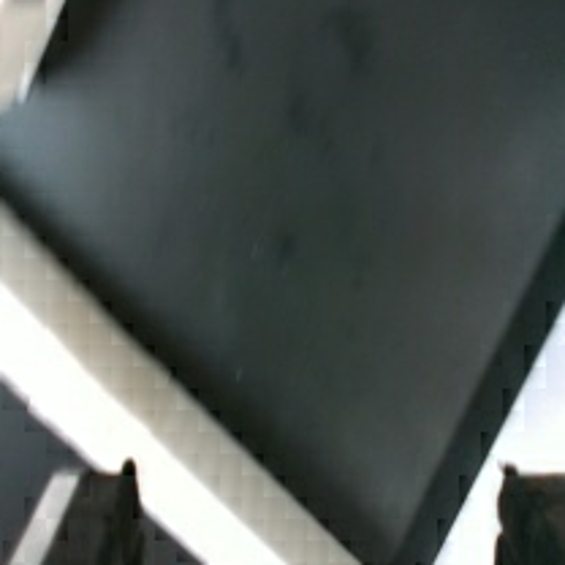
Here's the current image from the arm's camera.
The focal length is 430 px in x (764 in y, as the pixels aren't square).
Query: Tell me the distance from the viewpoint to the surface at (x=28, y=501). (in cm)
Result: 23.7 centimeters
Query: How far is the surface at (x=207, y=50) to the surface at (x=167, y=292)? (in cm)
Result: 6.8 centimeters
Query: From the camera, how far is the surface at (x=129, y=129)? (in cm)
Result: 19.7 centimeters
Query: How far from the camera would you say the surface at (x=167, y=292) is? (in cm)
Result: 21.1 centimeters
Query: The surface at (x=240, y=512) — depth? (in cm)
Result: 21.7 centimeters
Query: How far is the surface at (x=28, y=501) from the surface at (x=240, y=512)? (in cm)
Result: 11.9 centimeters
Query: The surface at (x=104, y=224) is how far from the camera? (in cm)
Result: 20.6 centimeters
